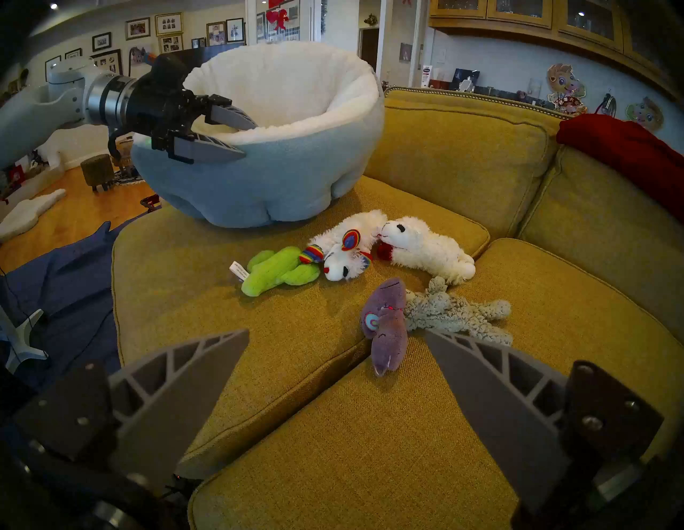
Please report the distance between the lens and the sofa at pixel (370, 443).

0.214 metres

From this vantage point, how far off is the spot at (124, 66)?

3.064 metres

Which is at less depth: the spot at (559, 63) or the spot at (191, 52)?

the spot at (559, 63)

